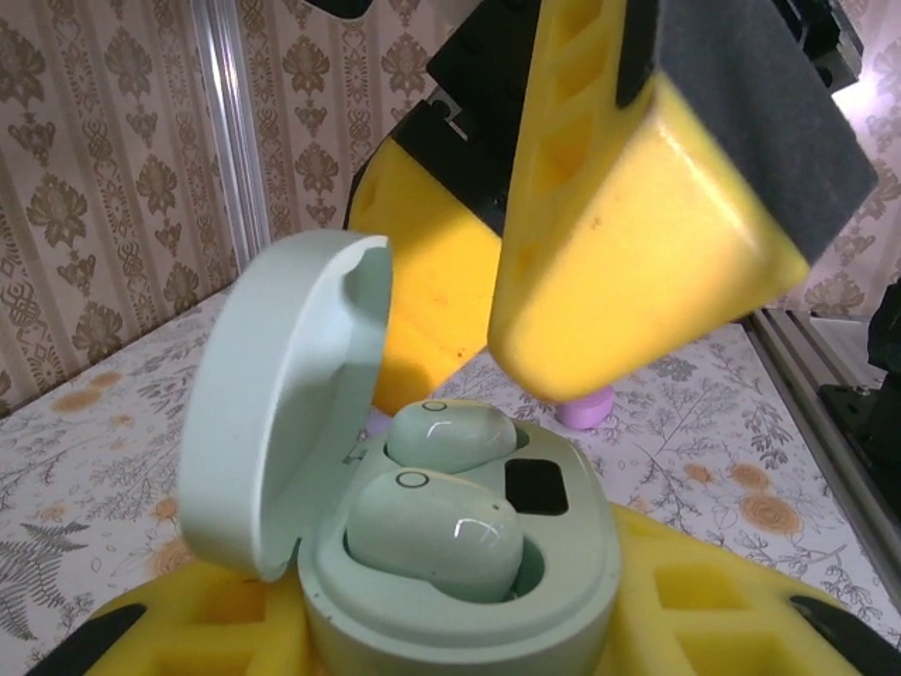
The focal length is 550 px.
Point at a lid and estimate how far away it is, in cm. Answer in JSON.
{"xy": [268, 409], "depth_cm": 4.9}
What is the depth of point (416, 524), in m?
0.061
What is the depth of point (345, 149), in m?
0.765
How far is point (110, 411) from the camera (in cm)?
50.9
